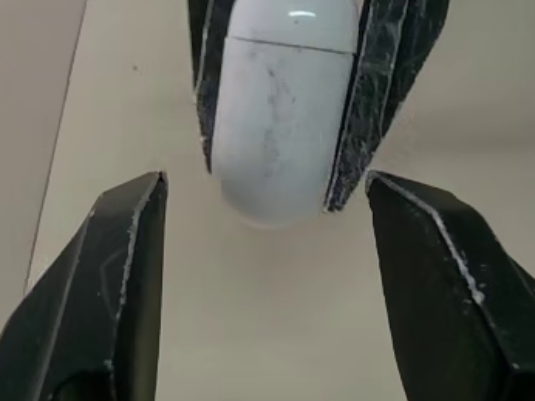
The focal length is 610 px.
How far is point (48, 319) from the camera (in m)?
0.06
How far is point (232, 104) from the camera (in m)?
0.10
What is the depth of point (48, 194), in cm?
26.5
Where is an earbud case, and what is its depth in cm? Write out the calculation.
Location: (285, 85)
Edge pixels: (220, 75), (345, 100)
Size in pixels = sqrt((345 - 220)**2 + (100 - 75)**2) = 127 px
Actual size ~ 2.1 cm
Depth = focal length * actual size / size in pixels = 610 * 2.1 / 127 = 10.1 cm
